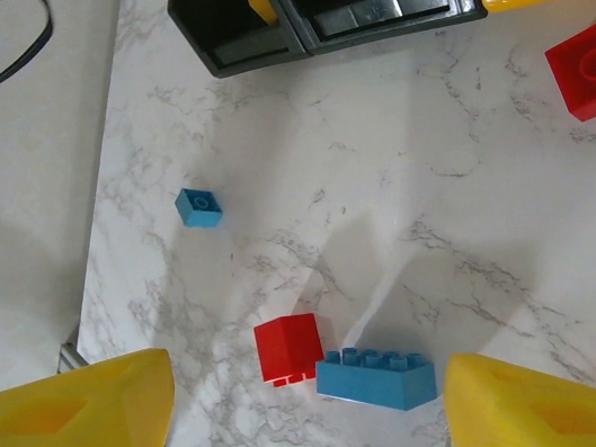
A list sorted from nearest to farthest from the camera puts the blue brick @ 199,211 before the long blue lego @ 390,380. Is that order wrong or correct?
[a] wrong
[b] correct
a
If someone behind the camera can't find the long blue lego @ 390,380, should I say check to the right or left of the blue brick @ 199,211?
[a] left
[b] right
b
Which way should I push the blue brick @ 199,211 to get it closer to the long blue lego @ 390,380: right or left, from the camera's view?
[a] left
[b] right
b
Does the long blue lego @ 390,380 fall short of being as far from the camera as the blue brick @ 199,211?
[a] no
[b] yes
b
